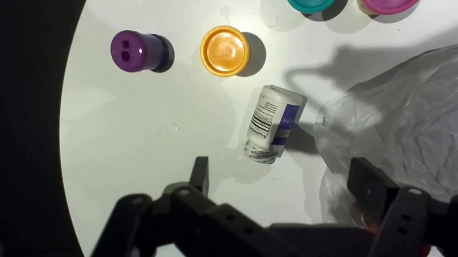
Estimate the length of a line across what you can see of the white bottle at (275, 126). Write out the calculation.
True span ≈ 4.5 cm
Opposite edges: (251, 118), (290, 132)
Apparent span = √((290 - 251)² + (132 - 118)²) = 41 px
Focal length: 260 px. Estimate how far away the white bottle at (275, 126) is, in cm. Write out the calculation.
Distance from the camera = focal length · true span / apparent span = 260 · 4.5 / 41 = 28.5 cm
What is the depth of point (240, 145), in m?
0.35
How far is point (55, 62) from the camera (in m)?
0.39
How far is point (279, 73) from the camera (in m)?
0.32
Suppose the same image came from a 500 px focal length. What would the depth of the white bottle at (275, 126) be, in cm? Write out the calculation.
Distance from the camera = focal length · true span / apparent span = 500 · 4.5 / 41 = 54.9 cm
